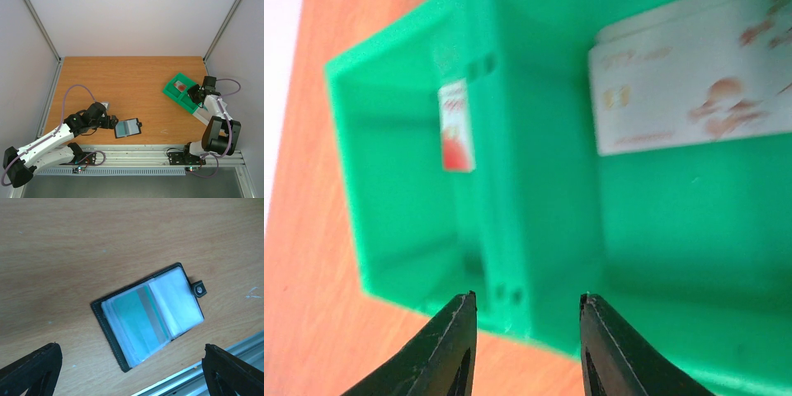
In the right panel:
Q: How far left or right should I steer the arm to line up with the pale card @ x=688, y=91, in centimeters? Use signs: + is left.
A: -6.9
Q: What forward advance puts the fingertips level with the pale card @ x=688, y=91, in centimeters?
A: 7.4
